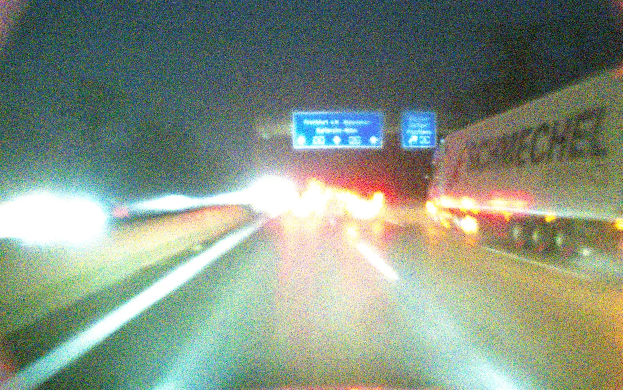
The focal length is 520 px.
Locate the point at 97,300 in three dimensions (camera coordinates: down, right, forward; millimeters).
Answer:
(1501, -3179, 7601)

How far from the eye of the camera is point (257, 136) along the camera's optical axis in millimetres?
53891

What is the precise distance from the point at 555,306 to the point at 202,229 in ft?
39.6

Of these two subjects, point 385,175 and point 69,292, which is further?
point 385,175

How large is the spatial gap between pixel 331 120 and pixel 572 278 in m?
45.2

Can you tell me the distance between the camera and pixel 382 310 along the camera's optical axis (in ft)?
22.7

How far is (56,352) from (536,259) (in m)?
10.8

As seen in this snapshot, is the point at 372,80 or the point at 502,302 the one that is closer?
the point at 502,302

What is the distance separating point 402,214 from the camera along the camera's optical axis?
54671 mm

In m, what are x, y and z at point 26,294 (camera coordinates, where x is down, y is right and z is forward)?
(1.15, -3.43, 6.19)

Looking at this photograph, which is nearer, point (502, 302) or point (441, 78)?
point (502, 302)

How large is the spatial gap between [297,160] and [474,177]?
117ft

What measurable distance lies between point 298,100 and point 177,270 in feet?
146

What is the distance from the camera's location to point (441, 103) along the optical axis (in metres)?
53.8

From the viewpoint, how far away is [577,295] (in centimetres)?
813

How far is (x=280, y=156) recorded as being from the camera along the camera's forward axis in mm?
53802

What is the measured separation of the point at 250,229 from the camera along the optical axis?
892 inches

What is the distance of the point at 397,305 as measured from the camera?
7.14 m

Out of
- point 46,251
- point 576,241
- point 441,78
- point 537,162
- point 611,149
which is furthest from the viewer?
point 441,78

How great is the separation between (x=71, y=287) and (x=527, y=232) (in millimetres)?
12018

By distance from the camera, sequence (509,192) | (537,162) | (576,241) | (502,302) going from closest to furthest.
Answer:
1. (502,302)
2. (576,241)
3. (537,162)
4. (509,192)

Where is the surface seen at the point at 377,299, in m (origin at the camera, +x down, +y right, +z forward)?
(1.52, 0.90, 7.75)

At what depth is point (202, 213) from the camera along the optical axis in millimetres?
17717
